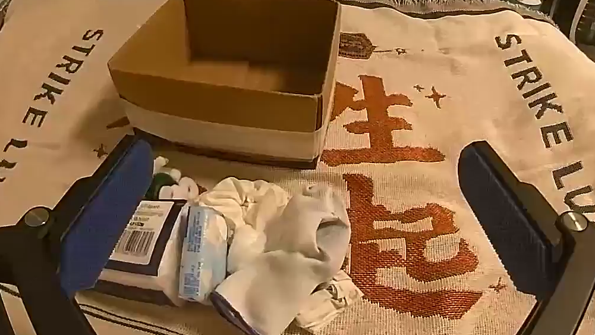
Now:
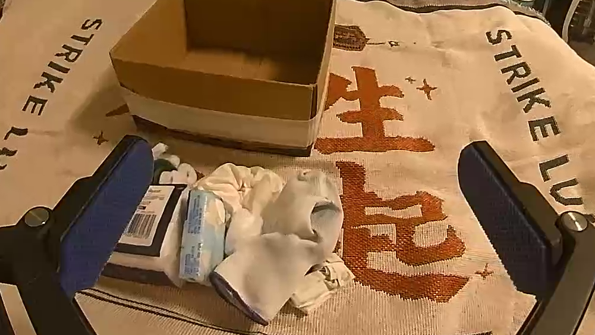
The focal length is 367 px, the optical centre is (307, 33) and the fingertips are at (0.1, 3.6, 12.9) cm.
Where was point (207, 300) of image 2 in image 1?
[208, 320]
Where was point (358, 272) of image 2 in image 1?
[366, 289]
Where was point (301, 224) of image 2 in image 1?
[306, 241]
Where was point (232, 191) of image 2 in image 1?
[234, 206]
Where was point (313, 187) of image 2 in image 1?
[319, 202]
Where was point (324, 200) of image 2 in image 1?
[330, 215]
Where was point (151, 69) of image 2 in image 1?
[152, 80]
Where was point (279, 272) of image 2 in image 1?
[283, 291]
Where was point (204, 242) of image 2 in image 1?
[204, 261]
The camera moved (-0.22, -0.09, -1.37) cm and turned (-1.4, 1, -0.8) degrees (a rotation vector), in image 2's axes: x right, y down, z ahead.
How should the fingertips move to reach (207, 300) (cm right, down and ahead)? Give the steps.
Match in image 1: (208, 320)
Lens distortion: too large to triangulate
Depth: about 22.6 cm
Right of the camera: about -8.0 cm
Down from the camera: about 21.1 cm
Offset = (right, down, depth) - fingertips = (-8.0, 21.1, 22.6) - (0.1, 3.6, 12.9) = (-8.1, 17.5, 9.7) cm
Between the fingers? no
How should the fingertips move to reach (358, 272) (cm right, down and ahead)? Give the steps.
Match in image 1: (366, 289)
Lens distortion: too large to triangulate
Depth: about 26.0 cm
Right of the camera: about 4.3 cm
Down from the camera: about 20.2 cm
Offset = (right, down, depth) - fingertips = (4.3, 20.2, 26.0) - (0.1, 3.6, 12.9) = (4.2, 16.6, 13.1) cm
Between the fingers? no
